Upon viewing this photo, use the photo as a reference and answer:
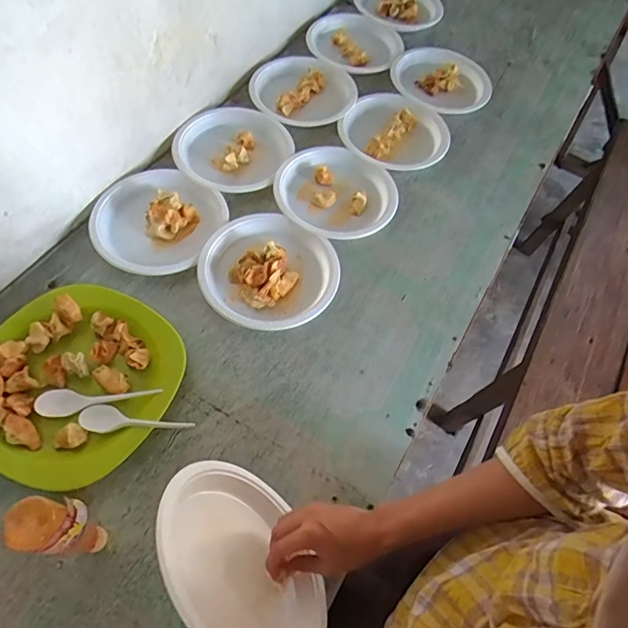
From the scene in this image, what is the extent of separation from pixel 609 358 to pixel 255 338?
2.584 feet

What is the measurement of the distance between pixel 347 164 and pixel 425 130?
198 millimetres

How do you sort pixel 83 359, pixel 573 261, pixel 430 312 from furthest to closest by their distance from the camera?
pixel 573 261, pixel 430 312, pixel 83 359

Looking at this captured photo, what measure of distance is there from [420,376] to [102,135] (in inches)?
22.81

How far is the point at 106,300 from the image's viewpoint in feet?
2.103

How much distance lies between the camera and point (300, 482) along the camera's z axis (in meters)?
0.561

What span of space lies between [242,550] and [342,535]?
106 millimetres

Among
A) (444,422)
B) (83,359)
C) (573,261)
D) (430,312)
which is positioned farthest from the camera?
(444,422)

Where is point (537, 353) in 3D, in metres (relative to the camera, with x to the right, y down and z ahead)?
(0.459, 0.082, 0.951)

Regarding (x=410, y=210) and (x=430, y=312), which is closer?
(x=430, y=312)

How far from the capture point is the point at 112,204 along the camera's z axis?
0.749 meters

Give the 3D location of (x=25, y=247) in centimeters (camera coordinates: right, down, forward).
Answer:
(-41.7, -9.5, 67.0)

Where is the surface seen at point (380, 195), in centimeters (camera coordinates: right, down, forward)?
(11.7, -20.9, 81.9)

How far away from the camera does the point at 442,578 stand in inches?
15.85

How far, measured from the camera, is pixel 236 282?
688mm

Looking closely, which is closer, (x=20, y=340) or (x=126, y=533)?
(x=126, y=533)

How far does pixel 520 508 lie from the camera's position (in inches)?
16.75

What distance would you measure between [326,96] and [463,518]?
857 mm

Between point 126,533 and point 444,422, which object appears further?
point 444,422

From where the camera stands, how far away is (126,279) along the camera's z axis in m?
0.690

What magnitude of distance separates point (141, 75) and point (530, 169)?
70.1 cm

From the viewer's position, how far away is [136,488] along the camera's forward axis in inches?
21.51

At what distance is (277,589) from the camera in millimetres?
464
